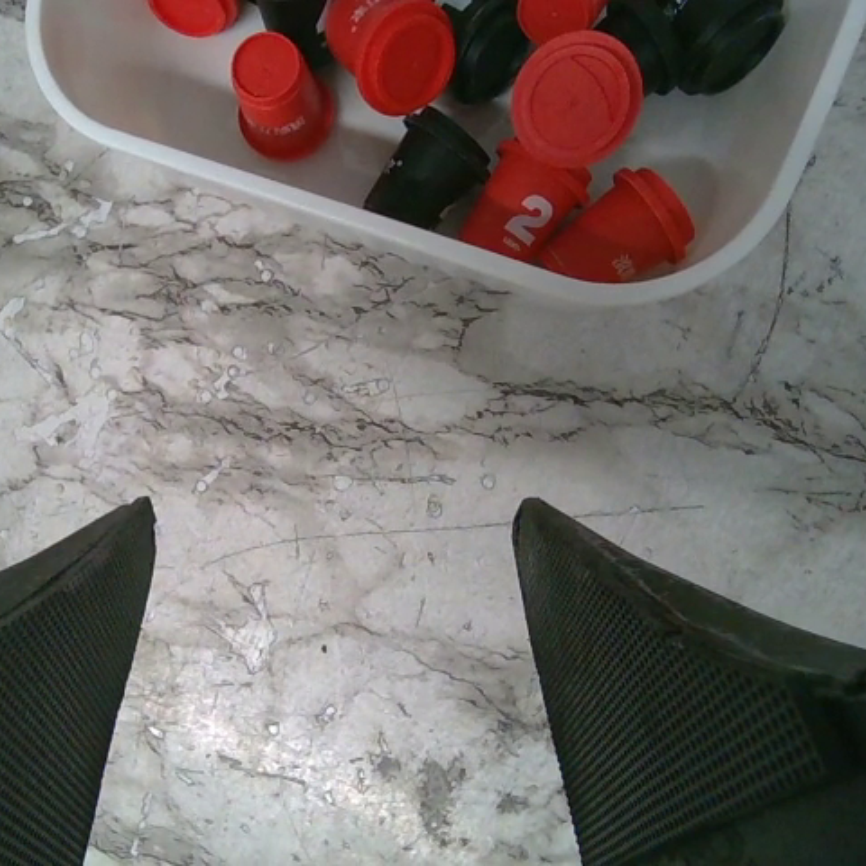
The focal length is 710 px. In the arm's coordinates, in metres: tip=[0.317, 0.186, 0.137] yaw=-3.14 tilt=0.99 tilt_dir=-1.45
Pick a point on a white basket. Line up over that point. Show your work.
White basket: pixel (143, 89)
Spot straight below the gripper: (388, 517)
Gap right in the picture ~ -0.096 m
Gap up in the picture ~ 0.171 m
Picture right, in the arm's axes = (cos(yaw), sin(yaw)) = (cos(-3.14), sin(-3.14)) = (-1.000, -0.002)
Picture up, in the arm's axes = (-sin(yaw), cos(yaw)) = (0.002, -1.000)
Move = gap right * picture right + gap up * picture up = -0.096 * (-1.000, -0.002) + 0.171 * (0.002, -1.000) = (0.096, -0.171) m
New position = tip + move = (0.317, 0.186) + (0.096, -0.171) = (0.413, 0.015) m
Length of the move = sqrt(0.096**2 + (-0.171)**2) = 0.196 m
Lined up before the move (within 0.02 m)? 0.196 >= 0.02, so no
